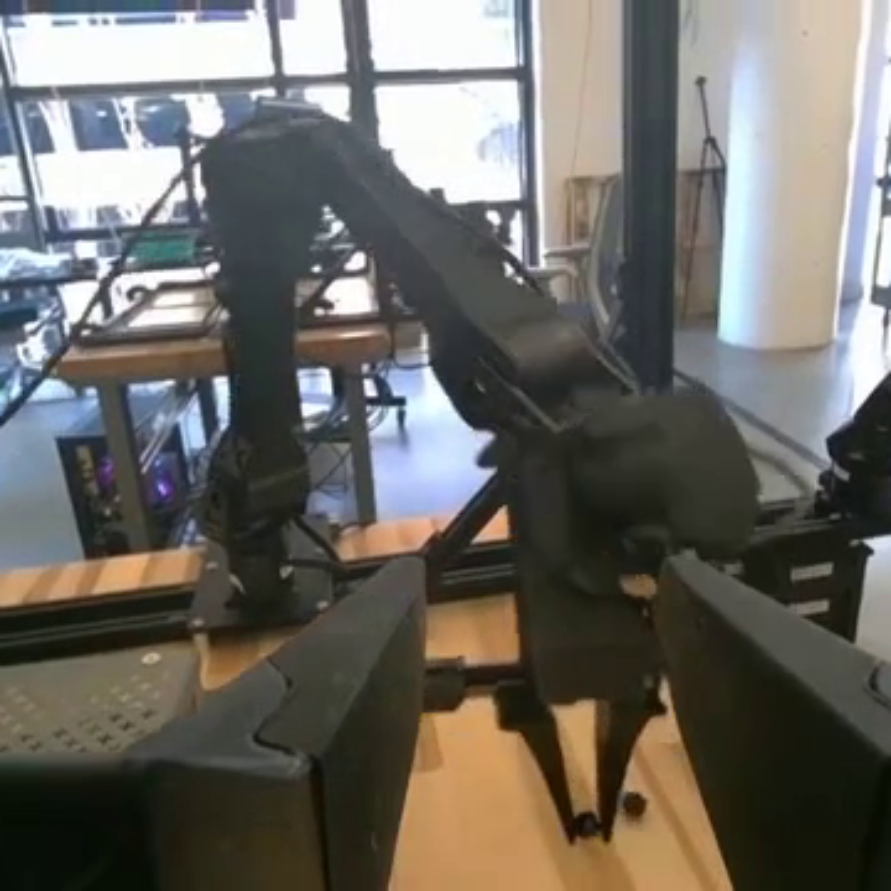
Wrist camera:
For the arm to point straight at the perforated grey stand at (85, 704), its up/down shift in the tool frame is 205 mm down.
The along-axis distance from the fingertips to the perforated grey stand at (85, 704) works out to 243 mm.
